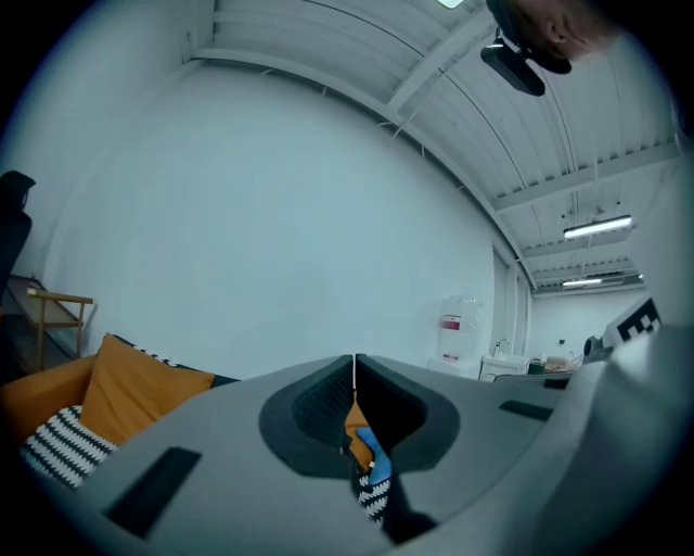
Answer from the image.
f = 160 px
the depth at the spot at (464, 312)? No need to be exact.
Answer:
100 cm.
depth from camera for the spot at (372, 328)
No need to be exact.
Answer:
89 cm.
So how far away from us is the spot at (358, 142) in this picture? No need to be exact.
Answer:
103 cm.
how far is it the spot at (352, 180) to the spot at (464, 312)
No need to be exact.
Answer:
117 cm.
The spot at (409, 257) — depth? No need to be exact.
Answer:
109 cm.
